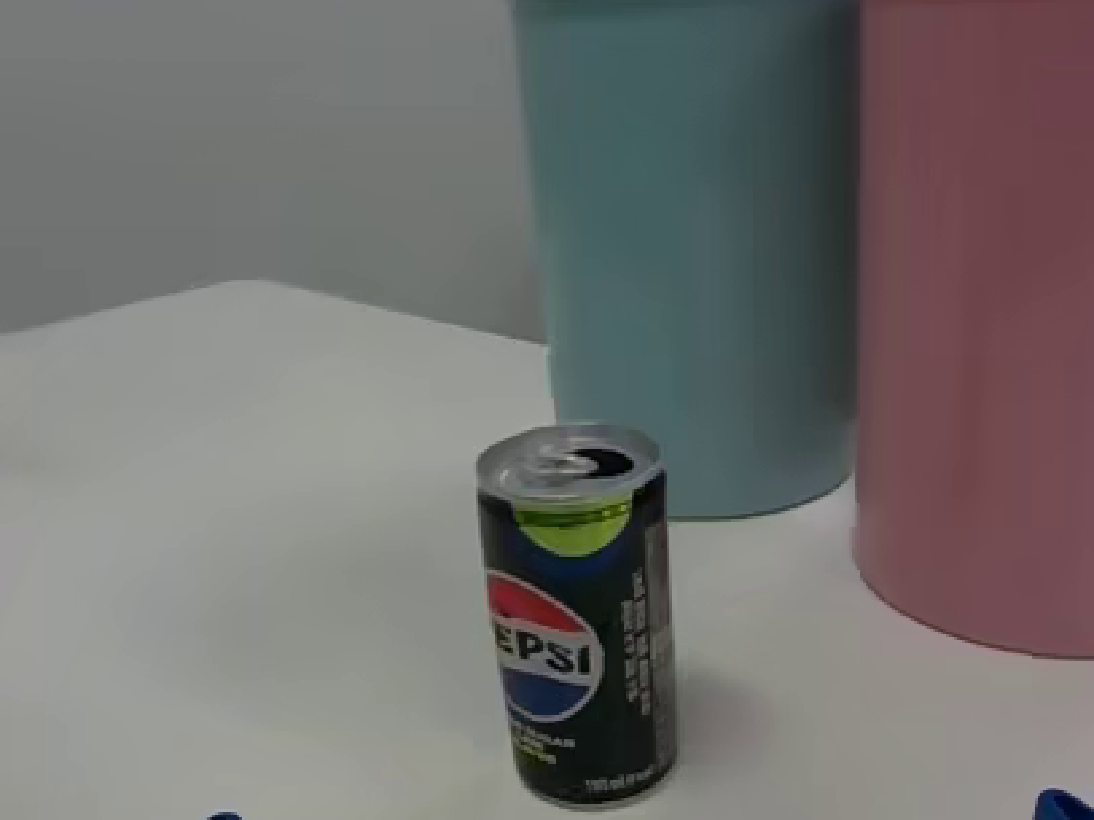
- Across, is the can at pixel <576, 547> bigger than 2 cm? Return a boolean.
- True
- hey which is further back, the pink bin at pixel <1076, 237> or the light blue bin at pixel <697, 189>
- It would be the light blue bin.
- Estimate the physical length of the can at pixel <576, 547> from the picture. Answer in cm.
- I make the can at pixel <576, 547> about 11.1 cm.
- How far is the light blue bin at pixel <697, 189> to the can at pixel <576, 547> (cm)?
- Approximately 19.9 cm.
